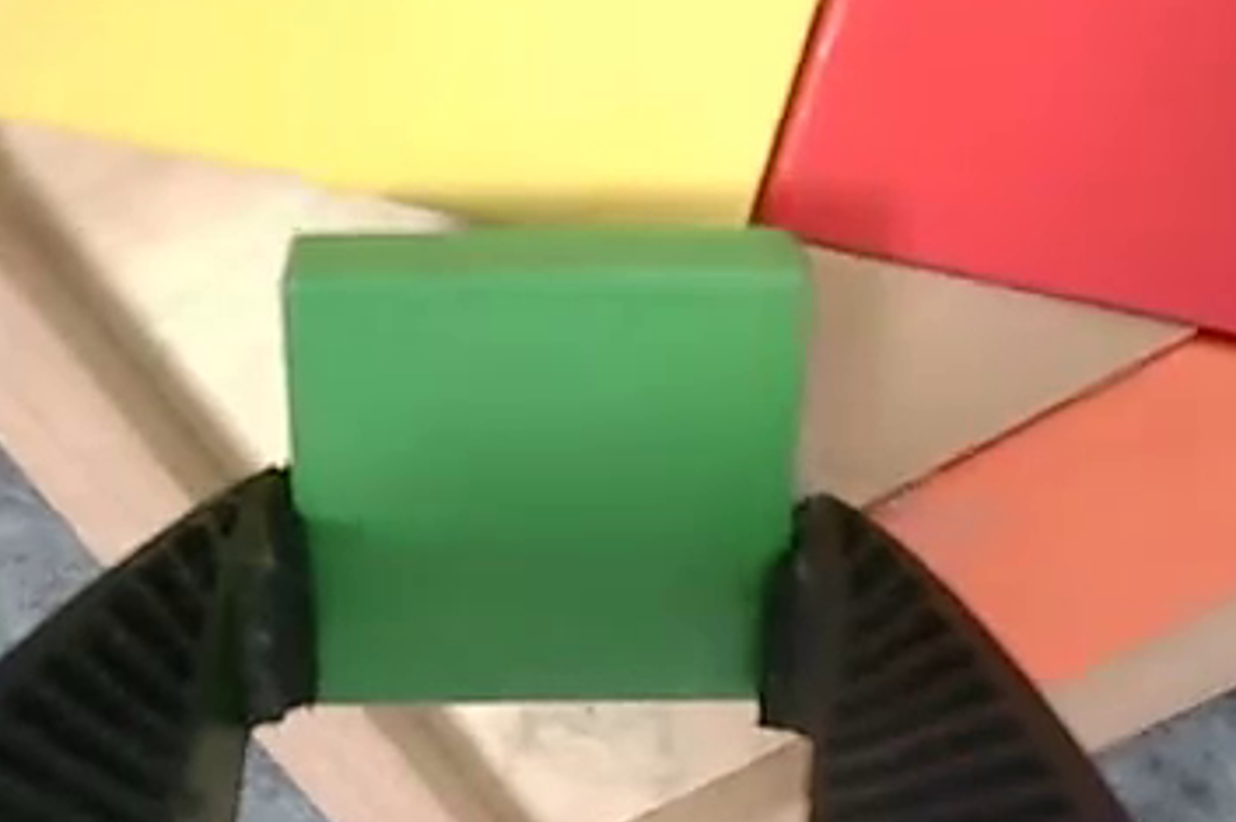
Which vertical rule-of-thirds line is the red triangle nearer to: left or right?
Right.

If the green square is handed over to where the red triangle sits, which way does it travel in the image, left or right?
Right.

If a level laser beam moves downward across the image from its top, which of the green square or the red triangle does it cross first?
The red triangle.

Going by the picture, should the wooden tray near x=85, y=285 be shifted left or right to make it more off-centre?
Left.

